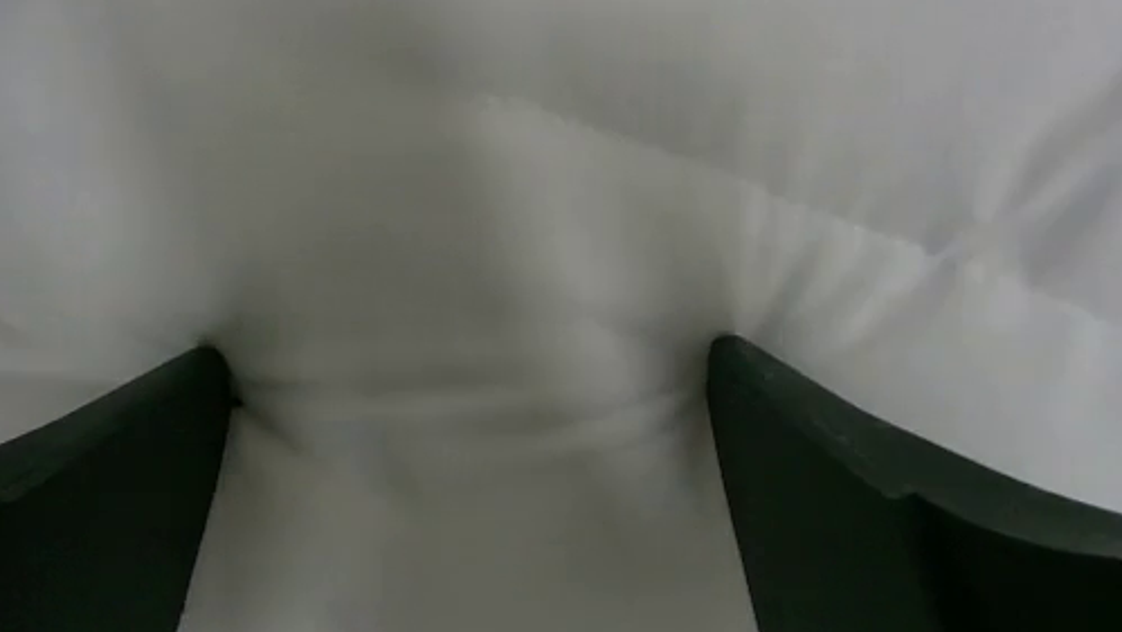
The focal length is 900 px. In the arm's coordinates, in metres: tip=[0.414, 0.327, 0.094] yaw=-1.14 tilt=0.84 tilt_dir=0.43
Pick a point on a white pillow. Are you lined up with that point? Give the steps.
White pillow: at (453, 61)
Where the gripper would land if lowered vertically: (466, 364)
Offset right in the image ≈ -0.001 m
Offset up in the image ≈ 0.049 m
Image right, in the arm's axes = (cos(yaw), sin(yaw)) = (cos(-1.14), sin(-1.14)) = (0.418, -0.909)
Image up, in the arm's axes = (-sin(yaw), cos(yaw)) = (0.909, 0.418)
Move = offset right · image right + offset up · image up = -0.001 · (0.418, -0.909) + 0.049 · (0.909, 0.418) = (0.044, 0.021) m
New position = tip + move = (0.414, 0.327) + (0.044, 0.021) = (0.458, 0.348) m
Length of the move = √(0.044² + 0.021²) = 0.049 m
Lined up (within 0.02 m)? 0.049 ≥ 0.02, so no
